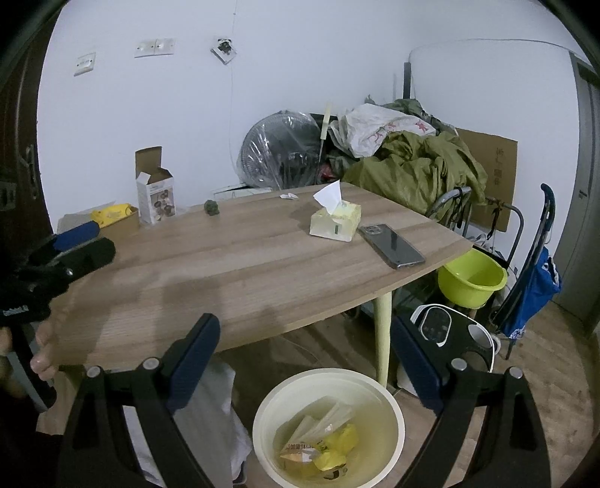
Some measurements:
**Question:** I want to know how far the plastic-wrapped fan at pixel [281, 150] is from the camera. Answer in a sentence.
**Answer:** By my estimate, the plastic-wrapped fan at pixel [281, 150] is 896 millimeters from the camera.

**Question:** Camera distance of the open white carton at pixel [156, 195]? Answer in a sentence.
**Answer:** The photo places the open white carton at pixel [156, 195] at a depth of 530 millimeters.

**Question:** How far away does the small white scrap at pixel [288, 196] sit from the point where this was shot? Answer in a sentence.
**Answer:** The distance from the camera to the small white scrap at pixel [288, 196] is 740 millimeters.

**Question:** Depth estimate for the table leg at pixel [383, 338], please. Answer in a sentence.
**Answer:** The estimated depth of the table leg at pixel [383, 338] from the camera is 572 millimeters.

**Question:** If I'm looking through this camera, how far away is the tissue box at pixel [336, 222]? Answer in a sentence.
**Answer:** Relative to the camera, the tissue box at pixel [336, 222] sits at a depth of 457 millimeters.

